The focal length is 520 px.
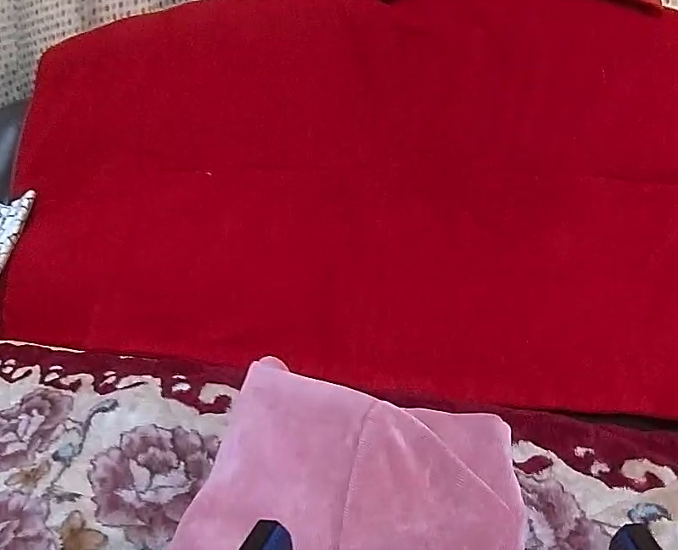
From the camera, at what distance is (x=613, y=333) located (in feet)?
1.57

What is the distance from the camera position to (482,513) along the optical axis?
24.6cm

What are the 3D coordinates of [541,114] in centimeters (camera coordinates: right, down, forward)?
(22.1, -19.4, 55.1)

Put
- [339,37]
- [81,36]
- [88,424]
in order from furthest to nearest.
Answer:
[81,36] → [339,37] → [88,424]

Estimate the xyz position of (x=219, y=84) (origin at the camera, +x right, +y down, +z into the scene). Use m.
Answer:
(-0.175, -0.271, 0.689)

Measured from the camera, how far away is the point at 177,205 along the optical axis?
0.67 meters

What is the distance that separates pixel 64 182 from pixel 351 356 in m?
0.56

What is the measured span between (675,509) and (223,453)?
36.3 cm

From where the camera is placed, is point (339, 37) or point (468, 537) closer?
point (468, 537)

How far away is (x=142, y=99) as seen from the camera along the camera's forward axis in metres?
0.73

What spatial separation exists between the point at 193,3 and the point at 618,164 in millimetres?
685

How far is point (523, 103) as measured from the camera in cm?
55.9

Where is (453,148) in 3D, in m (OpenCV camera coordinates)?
(0.125, -0.148, 0.579)

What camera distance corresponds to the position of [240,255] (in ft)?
2.04

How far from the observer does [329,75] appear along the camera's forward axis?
642mm

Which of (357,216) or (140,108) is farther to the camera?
(140,108)

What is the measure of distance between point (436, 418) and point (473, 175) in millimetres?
336

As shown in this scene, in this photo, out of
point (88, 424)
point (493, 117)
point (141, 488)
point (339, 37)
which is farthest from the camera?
point (339, 37)

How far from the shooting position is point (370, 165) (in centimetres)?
60.6

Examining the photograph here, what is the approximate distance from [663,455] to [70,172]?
88.9 cm

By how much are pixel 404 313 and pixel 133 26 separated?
2.259 feet

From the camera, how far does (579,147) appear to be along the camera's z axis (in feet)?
1.75

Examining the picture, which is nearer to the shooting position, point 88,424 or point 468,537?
point 468,537
